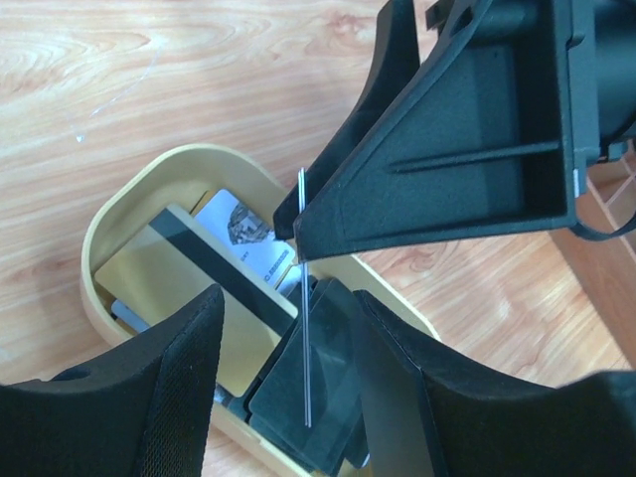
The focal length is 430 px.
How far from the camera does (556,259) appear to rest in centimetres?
40.3

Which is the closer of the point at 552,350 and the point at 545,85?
the point at 545,85

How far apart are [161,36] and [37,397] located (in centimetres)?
26.4

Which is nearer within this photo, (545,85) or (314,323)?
(545,85)

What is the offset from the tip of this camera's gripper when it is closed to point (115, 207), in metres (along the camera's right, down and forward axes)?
(-0.072, -0.033, 0.022)

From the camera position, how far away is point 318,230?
0.13 meters

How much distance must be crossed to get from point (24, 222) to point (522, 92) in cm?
20.5

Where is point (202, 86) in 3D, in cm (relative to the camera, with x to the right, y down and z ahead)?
(-7.1, -9.3, 26.0)

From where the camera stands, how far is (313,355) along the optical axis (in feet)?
0.72

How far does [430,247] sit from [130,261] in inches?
8.35

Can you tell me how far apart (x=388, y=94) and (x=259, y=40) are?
14.7 cm

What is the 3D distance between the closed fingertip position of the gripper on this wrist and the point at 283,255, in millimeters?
85

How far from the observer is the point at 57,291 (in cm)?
18.3

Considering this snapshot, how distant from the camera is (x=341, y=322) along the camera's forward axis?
0.767 feet

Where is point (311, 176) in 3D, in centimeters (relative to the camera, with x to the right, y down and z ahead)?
(-0.3, -2.7, 18.6)

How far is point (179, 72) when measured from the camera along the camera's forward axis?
25.4cm

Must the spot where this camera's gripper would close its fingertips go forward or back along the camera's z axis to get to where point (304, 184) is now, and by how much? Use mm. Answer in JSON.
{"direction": "forward", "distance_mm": 32}

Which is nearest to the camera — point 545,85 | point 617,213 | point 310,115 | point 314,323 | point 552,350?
point 545,85

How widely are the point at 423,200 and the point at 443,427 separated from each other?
84 mm

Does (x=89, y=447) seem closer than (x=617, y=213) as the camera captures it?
Yes

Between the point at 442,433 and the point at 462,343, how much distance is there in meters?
0.26

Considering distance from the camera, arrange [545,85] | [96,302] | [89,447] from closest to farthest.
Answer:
1. [89,447]
2. [545,85]
3. [96,302]

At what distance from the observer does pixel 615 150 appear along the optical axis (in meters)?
0.18

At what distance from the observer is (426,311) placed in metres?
0.30

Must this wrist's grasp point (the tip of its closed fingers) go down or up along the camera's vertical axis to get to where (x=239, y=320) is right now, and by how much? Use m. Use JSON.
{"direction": "down", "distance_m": 0.020}

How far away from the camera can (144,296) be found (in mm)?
188

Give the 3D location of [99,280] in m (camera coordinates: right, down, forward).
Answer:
(-0.095, 0.018, 0.180)
